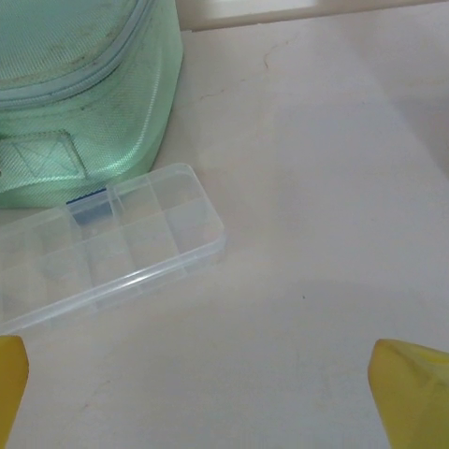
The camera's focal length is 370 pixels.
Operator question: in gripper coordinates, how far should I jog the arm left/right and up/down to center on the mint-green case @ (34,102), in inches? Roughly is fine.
left: 3 inches, then up: 2 inches
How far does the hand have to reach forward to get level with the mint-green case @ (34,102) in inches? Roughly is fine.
4 inches
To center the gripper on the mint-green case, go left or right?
left
